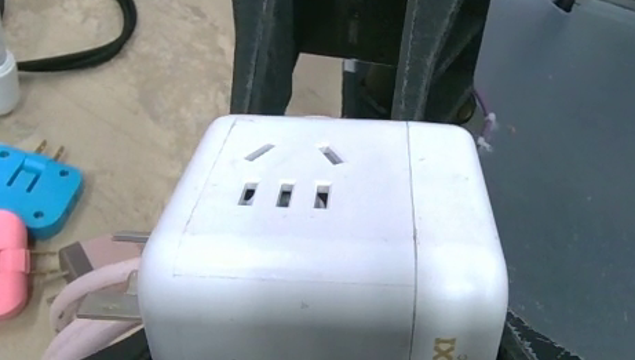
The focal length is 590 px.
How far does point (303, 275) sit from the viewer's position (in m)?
0.090

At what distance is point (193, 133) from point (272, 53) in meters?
0.340

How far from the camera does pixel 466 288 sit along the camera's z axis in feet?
0.289

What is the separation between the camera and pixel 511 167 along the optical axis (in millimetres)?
559

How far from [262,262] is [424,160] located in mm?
38

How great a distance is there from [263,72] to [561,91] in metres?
0.581

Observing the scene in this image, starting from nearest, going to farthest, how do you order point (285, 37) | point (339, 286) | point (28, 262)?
point (339, 286), point (285, 37), point (28, 262)

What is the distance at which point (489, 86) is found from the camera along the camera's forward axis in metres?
0.623

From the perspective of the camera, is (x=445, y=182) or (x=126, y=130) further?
(x=126, y=130)

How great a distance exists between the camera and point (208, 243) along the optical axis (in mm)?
94

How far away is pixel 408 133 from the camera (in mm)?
119

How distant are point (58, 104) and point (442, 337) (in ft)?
1.466

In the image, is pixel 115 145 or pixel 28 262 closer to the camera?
pixel 28 262

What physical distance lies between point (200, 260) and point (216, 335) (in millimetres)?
12

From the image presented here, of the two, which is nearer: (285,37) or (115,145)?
(285,37)

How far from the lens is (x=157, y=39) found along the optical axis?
0.540 meters

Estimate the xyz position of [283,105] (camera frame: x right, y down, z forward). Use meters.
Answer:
(-0.010, -0.022, 0.181)

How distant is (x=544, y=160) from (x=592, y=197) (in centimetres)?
6.0

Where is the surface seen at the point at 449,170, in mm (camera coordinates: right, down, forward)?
(25, -2, 108)

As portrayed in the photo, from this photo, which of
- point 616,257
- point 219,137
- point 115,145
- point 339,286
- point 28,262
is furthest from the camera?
point 616,257

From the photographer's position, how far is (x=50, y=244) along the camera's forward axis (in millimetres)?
405

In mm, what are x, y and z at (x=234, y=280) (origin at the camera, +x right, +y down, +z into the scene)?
(-12, 15, 91)

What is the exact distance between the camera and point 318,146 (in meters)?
0.115
